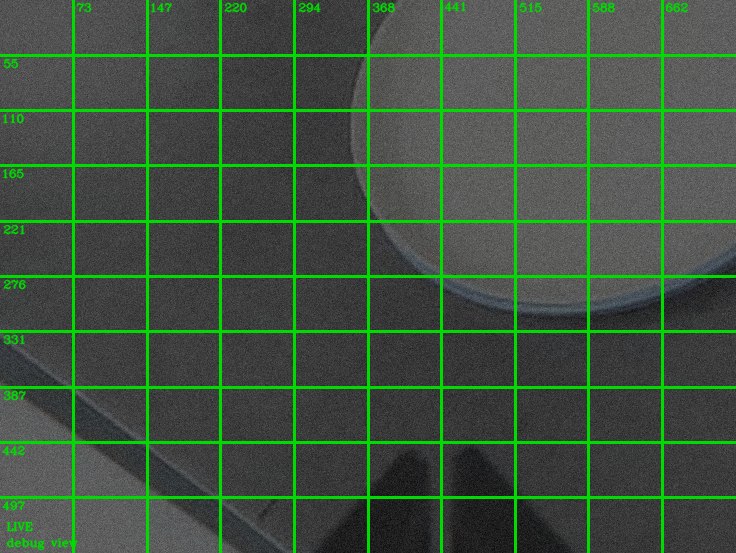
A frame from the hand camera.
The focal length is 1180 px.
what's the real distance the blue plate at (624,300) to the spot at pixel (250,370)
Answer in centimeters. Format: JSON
{"value_cm": 16.5}
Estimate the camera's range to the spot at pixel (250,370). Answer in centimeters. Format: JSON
{"value_cm": 50.0}
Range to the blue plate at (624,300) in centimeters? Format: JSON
{"value_cm": 41.8}
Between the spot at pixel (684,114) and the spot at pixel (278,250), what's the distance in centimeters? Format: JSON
{"value_cm": 18.7}
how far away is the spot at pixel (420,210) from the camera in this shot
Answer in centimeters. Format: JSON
{"value_cm": 48.7}
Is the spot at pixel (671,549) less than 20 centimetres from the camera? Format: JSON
{"value": false}
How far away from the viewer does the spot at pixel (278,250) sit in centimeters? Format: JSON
{"value_cm": 52.9}
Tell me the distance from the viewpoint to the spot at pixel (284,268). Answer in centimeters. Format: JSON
{"value_cm": 52.2}
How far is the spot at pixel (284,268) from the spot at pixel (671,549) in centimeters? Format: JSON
{"value_cm": 21.2}
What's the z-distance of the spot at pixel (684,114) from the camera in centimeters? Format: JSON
{"value_cm": 46.3}
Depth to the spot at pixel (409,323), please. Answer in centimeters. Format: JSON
{"value_cm": 48.0}
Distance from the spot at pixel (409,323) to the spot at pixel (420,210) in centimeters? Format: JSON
{"value_cm": 4.7}
